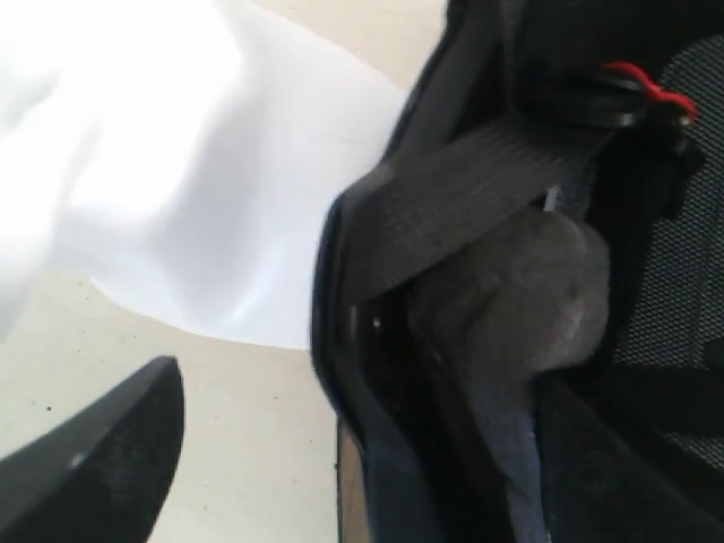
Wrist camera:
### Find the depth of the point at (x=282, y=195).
270 millimetres.

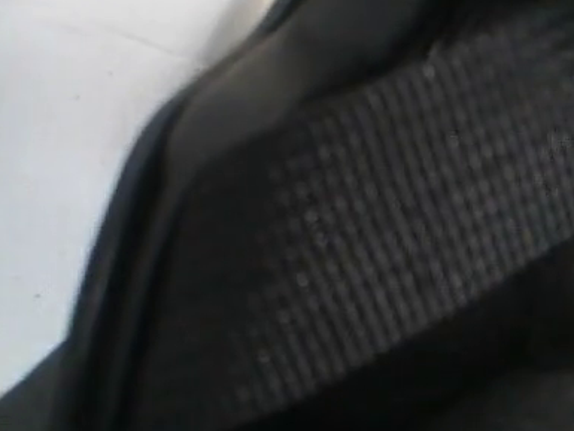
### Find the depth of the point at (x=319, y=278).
66 millimetres.

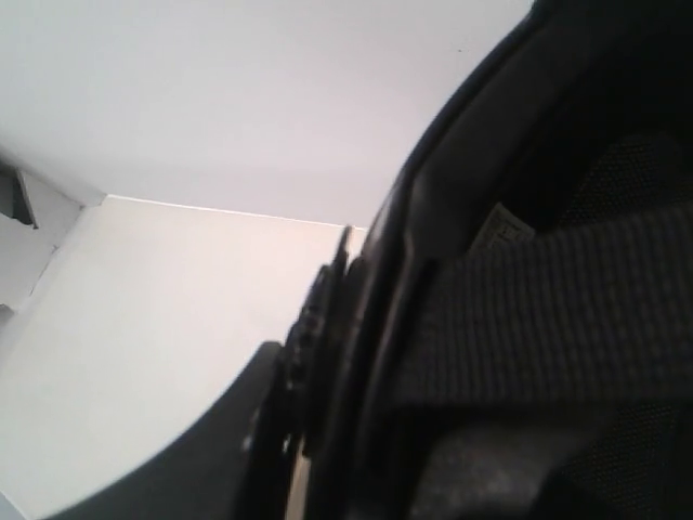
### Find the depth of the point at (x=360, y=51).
540 millimetres.

